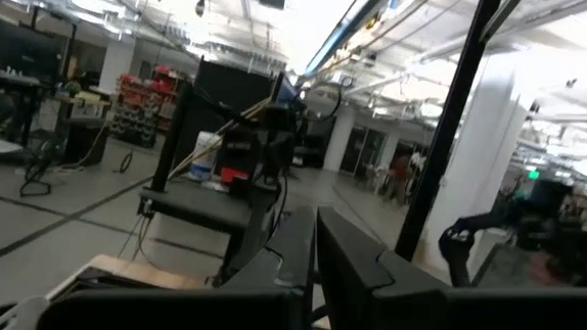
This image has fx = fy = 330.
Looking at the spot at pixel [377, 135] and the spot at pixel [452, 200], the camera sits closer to the spot at pixel [452, 200].
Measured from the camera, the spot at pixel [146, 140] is 433cm away.
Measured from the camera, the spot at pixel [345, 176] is 523cm away.
